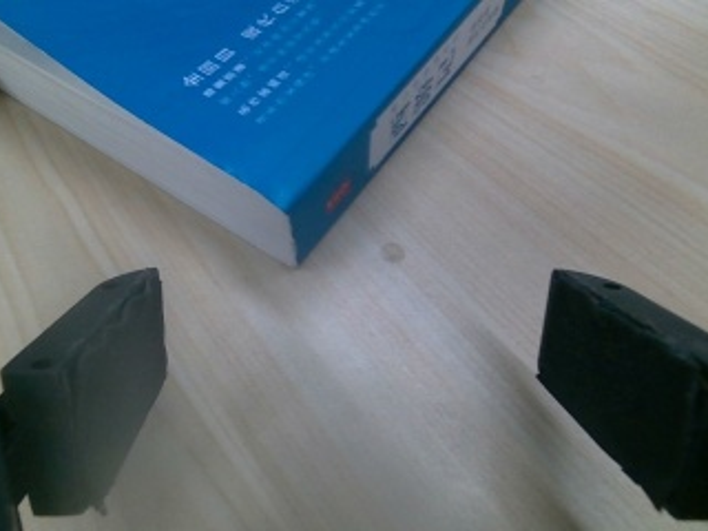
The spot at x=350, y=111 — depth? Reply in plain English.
The spot at x=350, y=111 sits about 123 millimeters away.
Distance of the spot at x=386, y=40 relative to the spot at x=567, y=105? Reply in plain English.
Close to 67 millimeters.
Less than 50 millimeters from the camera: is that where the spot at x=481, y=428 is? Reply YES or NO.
NO.
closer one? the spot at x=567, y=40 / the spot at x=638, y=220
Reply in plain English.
The spot at x=638, y=220 is in front.
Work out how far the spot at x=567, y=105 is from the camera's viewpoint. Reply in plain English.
Depth: 163 millimeters.
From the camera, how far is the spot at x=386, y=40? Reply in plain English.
Roughly 136 millimeters.
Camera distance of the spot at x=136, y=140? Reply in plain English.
Roughly 129 millimeters from the viewpoint.
